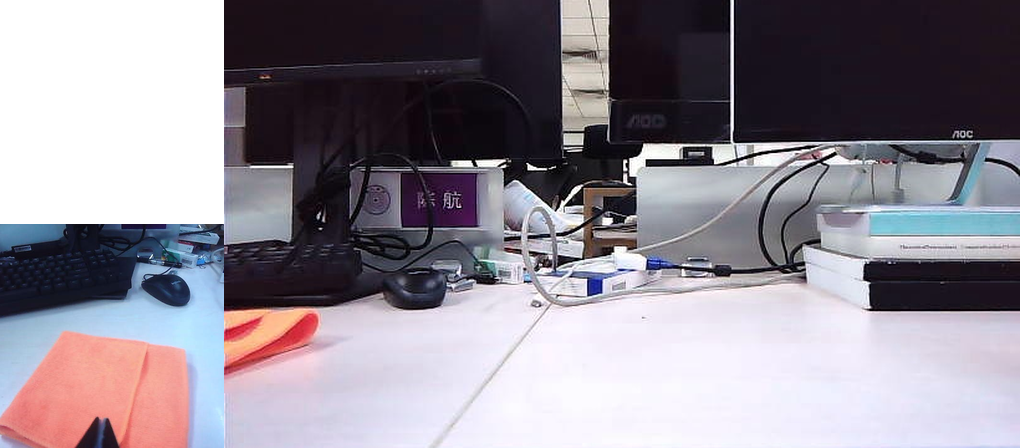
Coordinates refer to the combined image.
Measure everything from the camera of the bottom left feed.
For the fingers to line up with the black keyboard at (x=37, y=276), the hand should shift 15.3 cm to the left.
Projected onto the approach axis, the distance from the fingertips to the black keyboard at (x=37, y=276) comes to 34.2 cm.
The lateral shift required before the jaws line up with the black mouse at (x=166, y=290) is 8.6 cm to the right.
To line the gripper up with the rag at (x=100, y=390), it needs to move 1.7 cm to the left.
